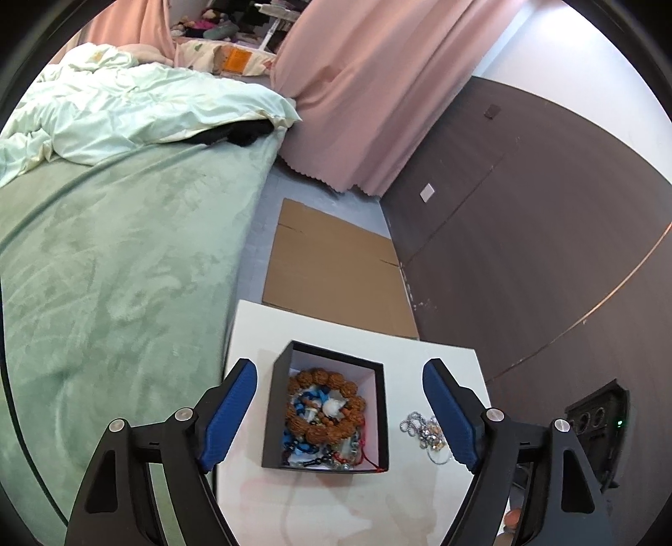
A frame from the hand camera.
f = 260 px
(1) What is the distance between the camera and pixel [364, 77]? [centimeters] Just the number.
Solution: 104.8
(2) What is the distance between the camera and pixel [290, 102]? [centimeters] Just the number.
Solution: 106.3
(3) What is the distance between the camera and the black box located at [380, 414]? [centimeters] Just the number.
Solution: 23.7
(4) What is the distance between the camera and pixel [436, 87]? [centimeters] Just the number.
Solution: 107.5
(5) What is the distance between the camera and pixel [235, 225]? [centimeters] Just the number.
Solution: 38.4
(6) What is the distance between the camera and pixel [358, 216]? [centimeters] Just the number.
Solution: 153.6
